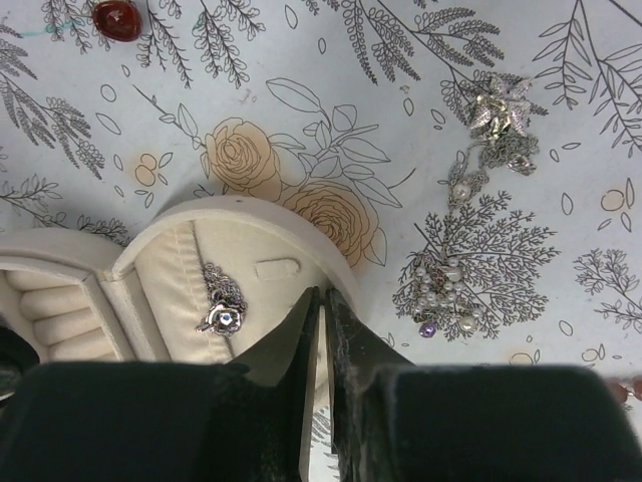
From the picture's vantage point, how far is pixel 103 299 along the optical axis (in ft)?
0.495

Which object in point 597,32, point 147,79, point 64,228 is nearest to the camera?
point 597,32

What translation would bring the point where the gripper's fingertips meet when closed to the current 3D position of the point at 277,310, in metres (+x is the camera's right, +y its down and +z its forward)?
(-0.018, 0.007, 0.008)

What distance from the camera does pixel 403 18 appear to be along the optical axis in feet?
0.394

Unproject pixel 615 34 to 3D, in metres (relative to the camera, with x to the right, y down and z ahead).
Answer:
(0.084, -0.061, 0.113)

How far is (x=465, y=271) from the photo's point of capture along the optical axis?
15.0 centimetres

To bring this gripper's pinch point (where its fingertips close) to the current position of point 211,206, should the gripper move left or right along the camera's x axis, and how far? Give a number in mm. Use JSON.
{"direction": "left", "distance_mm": 38}

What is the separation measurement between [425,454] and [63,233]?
17.3 centimetres

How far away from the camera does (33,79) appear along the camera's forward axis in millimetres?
149

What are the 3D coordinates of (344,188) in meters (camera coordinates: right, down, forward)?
(0.007, -0.021, 0.145)

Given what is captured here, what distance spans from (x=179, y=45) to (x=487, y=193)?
0.119 metres

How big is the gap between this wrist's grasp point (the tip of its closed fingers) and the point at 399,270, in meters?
0.032

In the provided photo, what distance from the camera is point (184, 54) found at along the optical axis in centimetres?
13.6

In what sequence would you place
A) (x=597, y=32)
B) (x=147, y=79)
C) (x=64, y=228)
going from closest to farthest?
1. (x=597, y=32)
2. (x=147, y=79)
3. (x=64, y=228)

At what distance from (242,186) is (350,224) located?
1.74 inches

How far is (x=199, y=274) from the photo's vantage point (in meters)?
0.152

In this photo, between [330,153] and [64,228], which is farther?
[64,228]

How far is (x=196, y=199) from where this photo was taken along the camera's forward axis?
0.158 meters

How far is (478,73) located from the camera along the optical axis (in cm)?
12.3

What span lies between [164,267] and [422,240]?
9.9cm

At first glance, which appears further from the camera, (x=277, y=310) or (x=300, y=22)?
(x=277, y=310)

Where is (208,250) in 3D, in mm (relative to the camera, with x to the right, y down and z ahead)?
(-44, 2, 149)

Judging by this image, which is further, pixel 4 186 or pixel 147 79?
pixel 4 186

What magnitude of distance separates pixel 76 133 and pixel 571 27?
17.7 cm

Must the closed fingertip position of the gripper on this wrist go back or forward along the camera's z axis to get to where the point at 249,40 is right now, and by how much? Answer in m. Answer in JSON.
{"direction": "back", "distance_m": 0.019}

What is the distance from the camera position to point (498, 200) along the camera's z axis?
0.451ft
